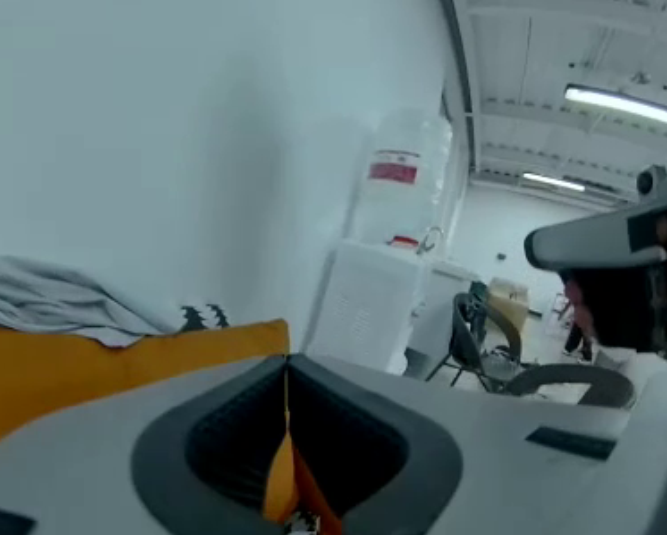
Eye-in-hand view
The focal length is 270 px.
Is it the case that pixel [86, 63] is closer to the camera than pixel [506, 371]? Write 1 for yes and 0 for no. Answer: 1
From the camera's point of view, is pixel [102, 101] more than 11 centimetres away? Write 1 for yes and 0 for no. Answer: 1
How far off is pixel [258, 88] from whoever took this picture? A rough figure will do. Answer: 48 centimetres
So how far is pixel [258, 88] from pixel [102, 101]? A rough figure will do. Answer: 33 centimetres
What's the distance from my viewpoint to pixel [501, 376]? A rough figure will do. Answer: 132 centimetres
Could you estimate how far pixel [390, 77] is from the camera? A rough figure will do. Answer: 103 centimetres
Pixel [301, 297] — depth? A rough figure will do. Answer: 92 centimetres
